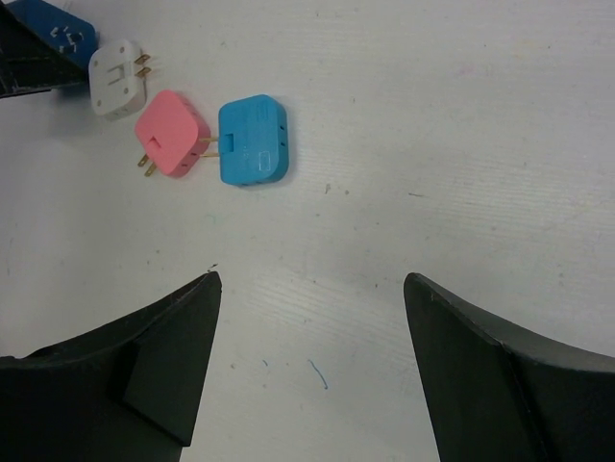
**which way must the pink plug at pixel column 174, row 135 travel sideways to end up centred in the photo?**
Right

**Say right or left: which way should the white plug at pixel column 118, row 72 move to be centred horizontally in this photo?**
Right

